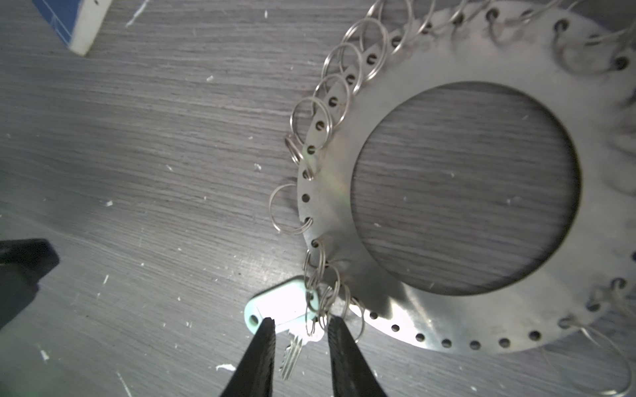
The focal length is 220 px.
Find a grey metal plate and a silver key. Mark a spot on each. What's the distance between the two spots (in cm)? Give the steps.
Grey metal plate: pixel (520, 303), depth ≈ 9.7 cm
Silver key: pixel (301, 338), depth ≈ 12.9 cm
Gap in the image plane ≈ 10.1 cm
Depth gap = 12.9 − 9.7 = 3.2 cm
Straight-line distance = √(gap in the image plane² + depth gap²) = √(10.1² + 3.2²) = 10.6 cm
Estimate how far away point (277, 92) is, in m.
0.115
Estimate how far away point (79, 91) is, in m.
0.151
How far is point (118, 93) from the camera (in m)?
0.143
